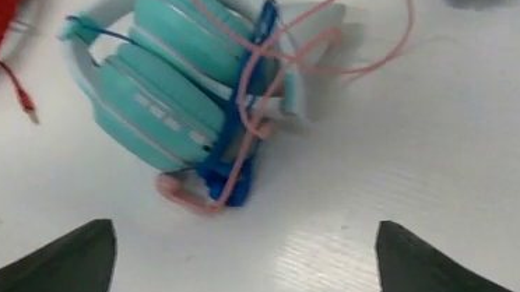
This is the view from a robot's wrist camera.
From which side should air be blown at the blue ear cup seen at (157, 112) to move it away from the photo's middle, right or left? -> Right.
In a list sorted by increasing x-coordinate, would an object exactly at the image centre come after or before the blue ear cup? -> After.
